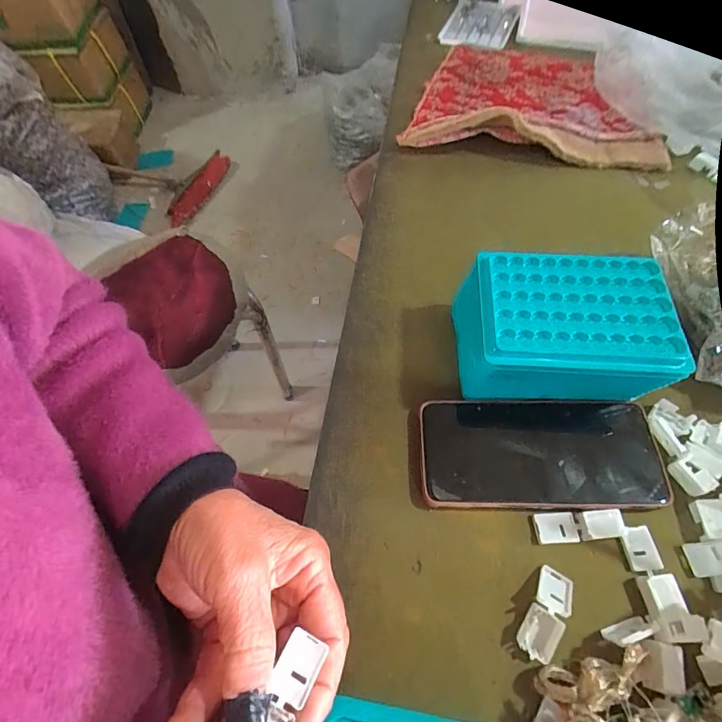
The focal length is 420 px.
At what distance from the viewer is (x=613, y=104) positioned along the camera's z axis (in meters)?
0.488

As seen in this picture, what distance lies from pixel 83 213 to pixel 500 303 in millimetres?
1478

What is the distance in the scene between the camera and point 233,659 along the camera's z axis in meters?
0.181

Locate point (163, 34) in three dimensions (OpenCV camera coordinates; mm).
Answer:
(-791, -1306, 1675)

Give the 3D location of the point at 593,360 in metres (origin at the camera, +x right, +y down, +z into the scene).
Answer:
(0.149, -0.001, 0.269)

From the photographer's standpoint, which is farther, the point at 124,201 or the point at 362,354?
the point at 124,201

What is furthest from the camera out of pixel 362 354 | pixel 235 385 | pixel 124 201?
pixel 124 201

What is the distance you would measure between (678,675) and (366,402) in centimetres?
24.4

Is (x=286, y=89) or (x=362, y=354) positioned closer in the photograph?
(x=362, y=354)

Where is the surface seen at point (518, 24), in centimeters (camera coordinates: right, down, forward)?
(21.3, -45.6, 56.9)

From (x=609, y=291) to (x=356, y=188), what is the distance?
3.079 feet

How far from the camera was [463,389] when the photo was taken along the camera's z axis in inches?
12.53

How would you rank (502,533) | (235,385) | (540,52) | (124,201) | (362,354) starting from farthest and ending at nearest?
(124,201), (235,385), (540,52), (362,354), (502,533)

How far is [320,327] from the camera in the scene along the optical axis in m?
1.197

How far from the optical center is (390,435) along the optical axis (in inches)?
12.41

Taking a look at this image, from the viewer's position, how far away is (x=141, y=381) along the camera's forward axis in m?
0.269

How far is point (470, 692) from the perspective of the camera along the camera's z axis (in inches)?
9.57

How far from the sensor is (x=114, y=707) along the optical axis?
20.1cm

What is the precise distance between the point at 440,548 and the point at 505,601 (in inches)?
1.95

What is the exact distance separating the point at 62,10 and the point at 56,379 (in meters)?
1.856

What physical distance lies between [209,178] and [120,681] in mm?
1519

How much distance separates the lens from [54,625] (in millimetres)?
174

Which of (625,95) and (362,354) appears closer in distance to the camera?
(362,354)
